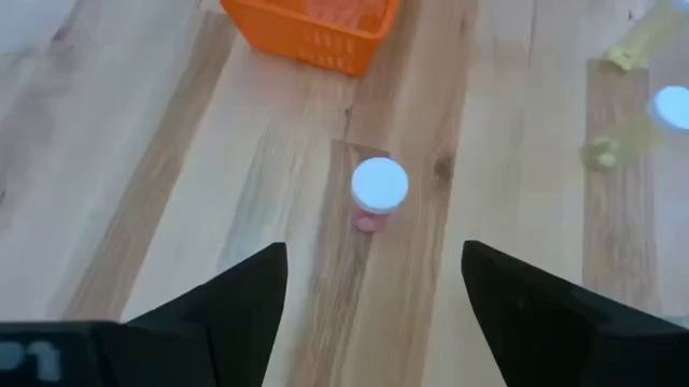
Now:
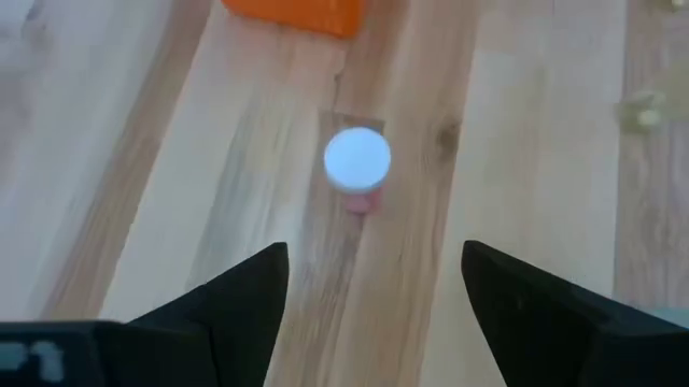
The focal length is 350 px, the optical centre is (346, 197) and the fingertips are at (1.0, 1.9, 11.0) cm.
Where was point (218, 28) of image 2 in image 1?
[239, 61]
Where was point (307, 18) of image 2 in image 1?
[323, 58]
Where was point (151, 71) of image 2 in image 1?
[175, 96]
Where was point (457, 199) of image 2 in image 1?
[452, 222]
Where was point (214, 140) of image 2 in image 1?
[235, 162]
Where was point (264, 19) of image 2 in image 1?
[284, 56]
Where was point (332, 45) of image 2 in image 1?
[343, 83]
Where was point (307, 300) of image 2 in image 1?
[320, 310]
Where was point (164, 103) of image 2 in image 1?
[187, 127]
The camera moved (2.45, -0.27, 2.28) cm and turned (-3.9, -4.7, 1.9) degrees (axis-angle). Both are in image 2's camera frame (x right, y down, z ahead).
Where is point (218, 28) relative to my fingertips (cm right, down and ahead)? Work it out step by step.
In image 1: (239, 61)
Lens distortion: small
With the camera's turn undone = (239, 61) rotated by (3.9, 4.7, -1.9) degrees = (262, 39)
Disparity in x = 262 − 218 = 44 px
Pixels from centre = 262 − 346 = -84 px
Depth = (focal length × move right − pixels from centre × move ahead) / disparity = (350 × 2.45 − (-84) × 2.28) / 44 = (857.5 − (-191.52)) / 44 = 1049.02 / 44 = 23.8 cm
Right of the camera ≈ -8.9 cm
Down from the camera ≈ -11.7 cm
Offset = (right, down, depth) − fingertips = (-8.9, -11.7, 23.8) − (1.0, 1.9, 11.0) = (-9.9, -13.6, 12.8) cm
Between the fingers? no
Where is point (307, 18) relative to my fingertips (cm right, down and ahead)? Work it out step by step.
In image 1: (323, 58)
Lens distortion: small
With the camera's turn undone = (323, 58) rotated by (3.9, 4.7, -1.9) degrees = (346, 30)
Disparity in x = 346 − 307 = 39 px
Pixels from centre = 346 − 346 = 0 px
Depth = (focal length × move right − pixels from centre × move ahead) / disparity = (350 × 2.45 − 0 × 2.28) / 39 = (857.5 − 0) / 39 = 857.5 / 39 = 22.0 cm
Right of the camera = (x − centre x) × depth / focal length = (307 − 346) × 22.0 / 350 = -2.5 cm
Down from the camera = (y − centre y) × depth / focal length = (18 − 197) × 22.0 / 350 = -11.3 cm
Offset = (right, down, depth) − fingertips = (-2.5, -11.3, 22.0) − (1.0, 1.9, 11.0) = (-3.5, -13.2, 11.0) cm
Between the fingers? no
